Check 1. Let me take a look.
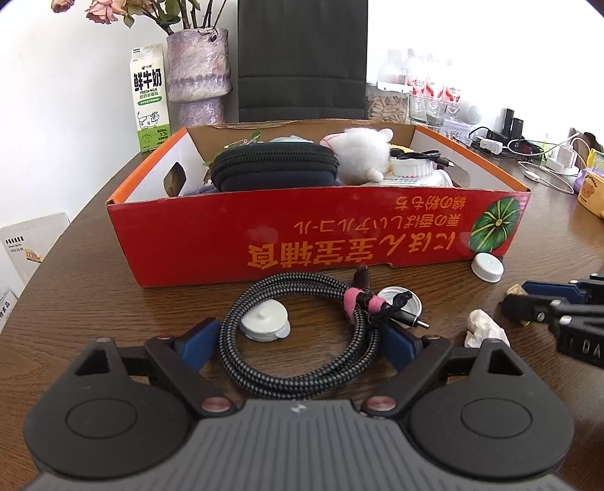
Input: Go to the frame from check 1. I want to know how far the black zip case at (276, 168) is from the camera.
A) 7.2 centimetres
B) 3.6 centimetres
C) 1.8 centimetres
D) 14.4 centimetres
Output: D)
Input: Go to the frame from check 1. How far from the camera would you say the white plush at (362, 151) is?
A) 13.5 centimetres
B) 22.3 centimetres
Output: B)
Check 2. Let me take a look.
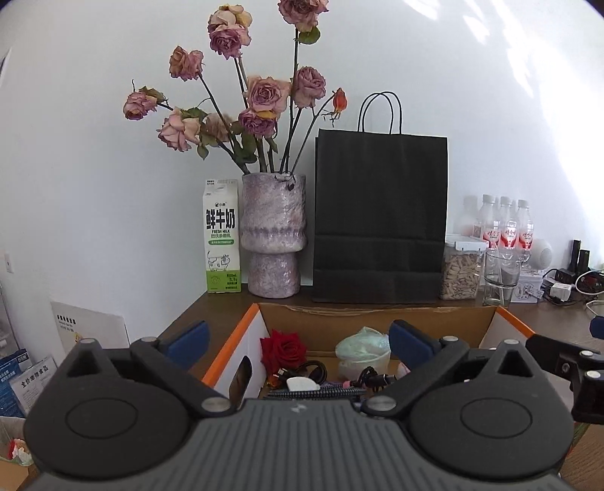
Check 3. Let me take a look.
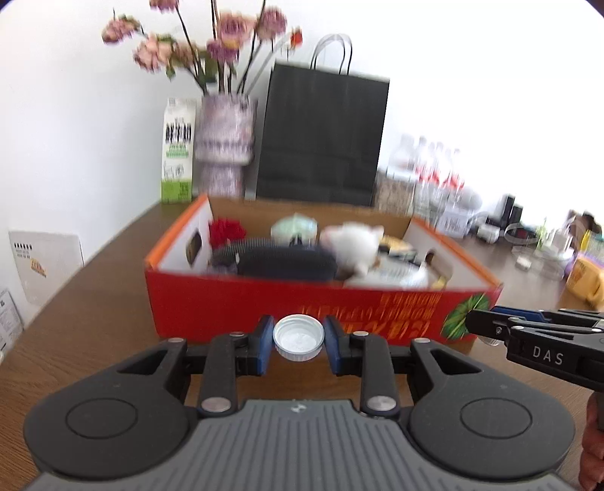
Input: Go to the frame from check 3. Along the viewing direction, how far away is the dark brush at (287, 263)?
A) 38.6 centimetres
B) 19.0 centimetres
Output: B)
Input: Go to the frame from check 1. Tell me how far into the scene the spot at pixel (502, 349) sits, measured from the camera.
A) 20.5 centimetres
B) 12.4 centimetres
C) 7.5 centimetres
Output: C)
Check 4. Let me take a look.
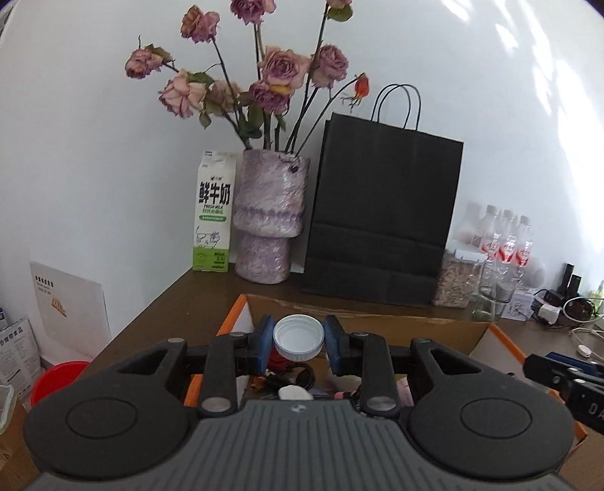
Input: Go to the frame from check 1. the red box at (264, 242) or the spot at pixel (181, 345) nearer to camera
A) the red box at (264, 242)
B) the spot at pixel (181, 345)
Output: B)
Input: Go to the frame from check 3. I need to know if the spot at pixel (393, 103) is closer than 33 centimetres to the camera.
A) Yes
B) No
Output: B)
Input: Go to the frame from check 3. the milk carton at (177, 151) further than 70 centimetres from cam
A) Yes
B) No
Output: B)
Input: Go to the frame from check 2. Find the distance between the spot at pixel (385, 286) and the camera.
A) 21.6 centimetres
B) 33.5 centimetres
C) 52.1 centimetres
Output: C)
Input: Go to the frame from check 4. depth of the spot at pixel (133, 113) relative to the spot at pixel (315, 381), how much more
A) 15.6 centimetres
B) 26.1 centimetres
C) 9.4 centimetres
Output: B)
